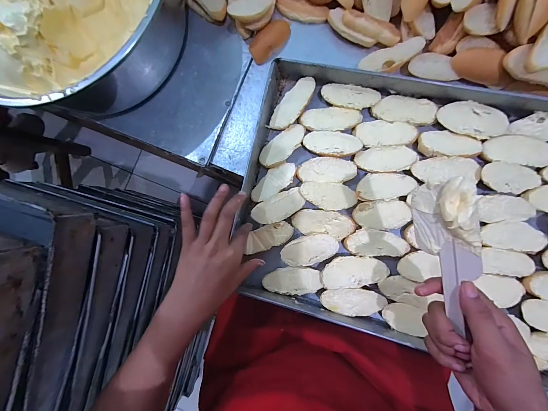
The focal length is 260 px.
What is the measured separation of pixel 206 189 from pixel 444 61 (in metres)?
0.891

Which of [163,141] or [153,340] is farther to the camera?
[163,141]

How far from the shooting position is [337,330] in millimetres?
387

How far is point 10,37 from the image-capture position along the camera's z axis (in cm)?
31.5

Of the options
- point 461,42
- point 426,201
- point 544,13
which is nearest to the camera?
point 426,201

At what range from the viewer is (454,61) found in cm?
39.0

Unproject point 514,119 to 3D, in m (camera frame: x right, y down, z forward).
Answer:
(0.361, -0.128, 0.383)

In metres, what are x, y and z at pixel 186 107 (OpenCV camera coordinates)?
(-0.159, -0.178, 0.461)

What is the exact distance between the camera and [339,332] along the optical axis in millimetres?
385

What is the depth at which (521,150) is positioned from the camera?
372 mm

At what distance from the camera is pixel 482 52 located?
1.227 feet

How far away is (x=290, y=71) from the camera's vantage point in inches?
16.11

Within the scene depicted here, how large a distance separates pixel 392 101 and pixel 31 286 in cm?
52.4

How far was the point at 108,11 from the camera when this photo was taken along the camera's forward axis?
37.7cm

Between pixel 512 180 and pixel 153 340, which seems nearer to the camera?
pixel 153 340

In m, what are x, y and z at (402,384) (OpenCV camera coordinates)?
(0.179, 0.250, 0.356)

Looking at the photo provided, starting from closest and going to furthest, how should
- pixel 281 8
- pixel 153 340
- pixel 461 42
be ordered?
1. pixel 153 340
2. pixel 461 42
3. pixel 281 8

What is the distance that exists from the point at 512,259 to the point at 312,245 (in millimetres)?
278

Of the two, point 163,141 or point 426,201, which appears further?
point 163,141

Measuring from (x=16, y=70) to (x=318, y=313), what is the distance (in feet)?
1.715

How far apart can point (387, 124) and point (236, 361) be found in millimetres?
439

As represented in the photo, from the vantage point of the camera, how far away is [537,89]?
36.2 centimetres

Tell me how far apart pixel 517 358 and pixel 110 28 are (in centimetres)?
61.9
